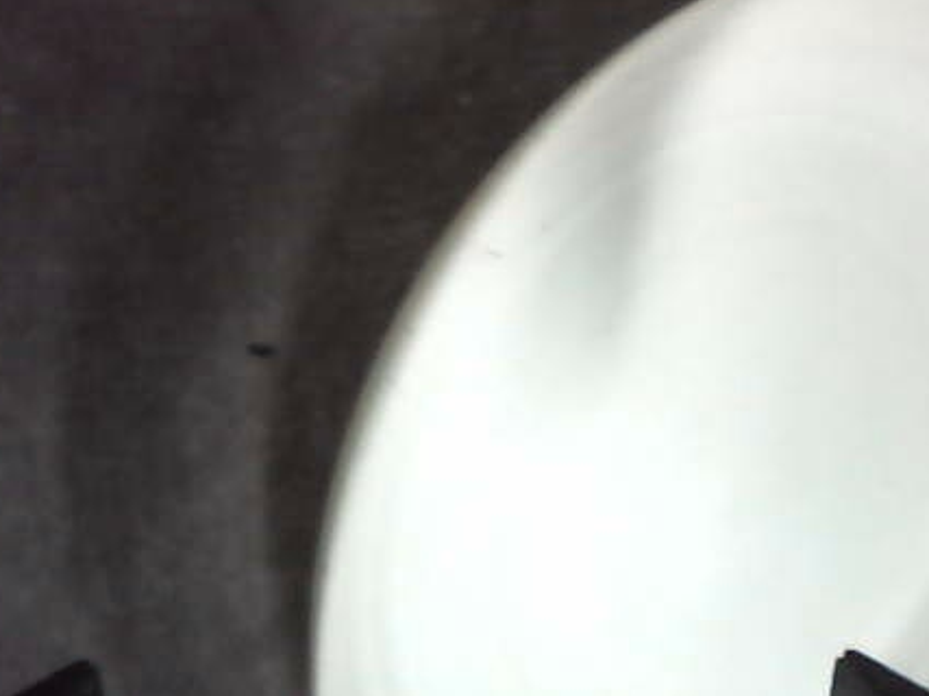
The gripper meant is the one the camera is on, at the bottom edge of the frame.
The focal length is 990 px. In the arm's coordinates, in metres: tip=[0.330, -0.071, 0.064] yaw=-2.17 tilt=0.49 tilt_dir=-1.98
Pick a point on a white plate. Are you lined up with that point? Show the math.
White plate: at (756, 386)
Going straight down, the gripper lands at: (364, 576)
Gap right in the picture ≈ 0.085 m
Gap up in the picture ≈ 0.021 m
Picture right, in the arm's axes = (cos(yaw), sin(yaw)) = (cos(-2.17), sin(-2.17)) = (-0.564, -0.826)
Picture up, in the arm's axes = (-sin(yaw), cos(yaw)) = (0.826, -0.564)
Move = gap right * picture right + gap up * picture up = 0.085 * (-0.564, -0.826) + 0.021 * (0.826, -0.564) = (-0.031, -0.082) m
Goal = tip + move = (0.330, -0.071) + (-0.031, -0.082) = (0.299, -0.153) m
Distance to move = sqrt((-0.031)^2 + (-0.082)^2) = 0.088 m
Lined up (within 0.02 m)? 0.088 >= 0.02, so no
